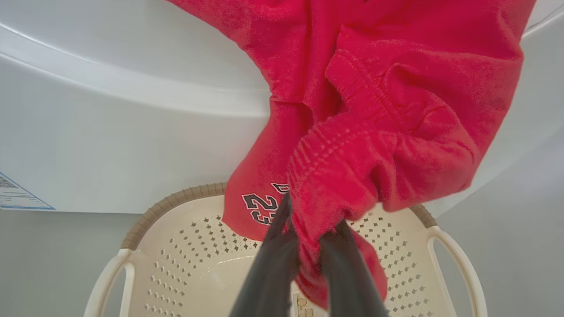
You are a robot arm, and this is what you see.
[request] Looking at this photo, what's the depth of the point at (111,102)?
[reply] about 20.7 centimetres
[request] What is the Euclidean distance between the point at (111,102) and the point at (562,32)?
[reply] about 30.3 centimetres
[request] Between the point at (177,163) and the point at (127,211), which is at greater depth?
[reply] the point at (127,211)
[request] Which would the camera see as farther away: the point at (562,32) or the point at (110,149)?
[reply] the point at (110,149)
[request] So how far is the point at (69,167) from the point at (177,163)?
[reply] about 10.7 centimetres
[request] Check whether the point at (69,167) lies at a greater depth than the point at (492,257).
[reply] no
